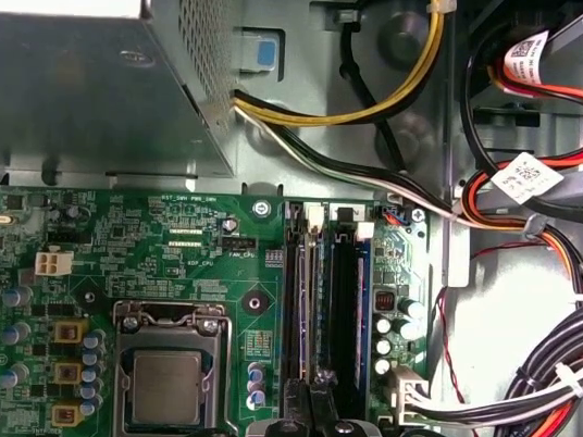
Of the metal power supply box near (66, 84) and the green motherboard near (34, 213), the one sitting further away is the green motherboard.
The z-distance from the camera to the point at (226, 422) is 19 cm.
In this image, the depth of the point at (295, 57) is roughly 21 cm.
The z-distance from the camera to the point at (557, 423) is 15 cm.
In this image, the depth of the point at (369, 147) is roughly 21 cm.
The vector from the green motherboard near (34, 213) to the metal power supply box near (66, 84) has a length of 13 cm.
